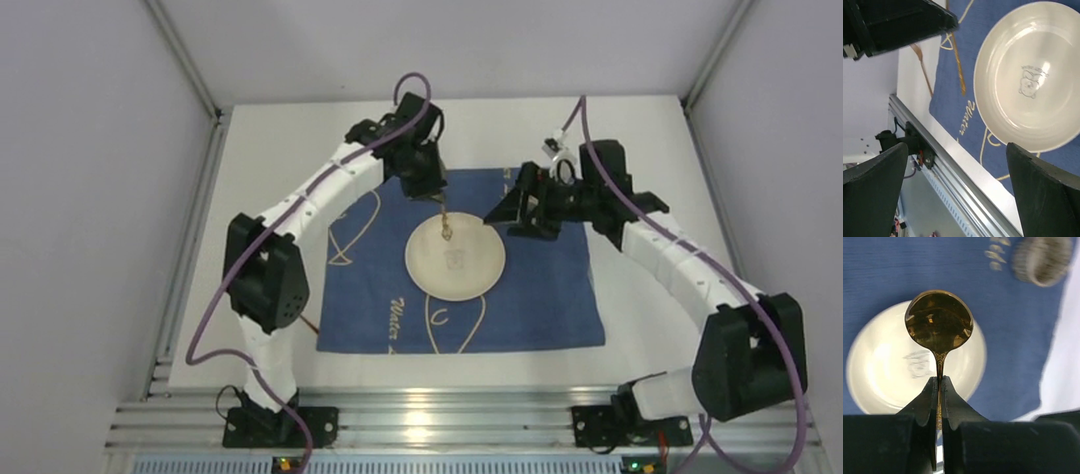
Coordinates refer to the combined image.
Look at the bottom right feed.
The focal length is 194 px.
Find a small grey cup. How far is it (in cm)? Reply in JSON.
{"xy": [1042, 259], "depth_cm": 28.6}
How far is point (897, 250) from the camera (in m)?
0.220
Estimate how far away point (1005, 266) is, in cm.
27.8
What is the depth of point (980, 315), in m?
0.297
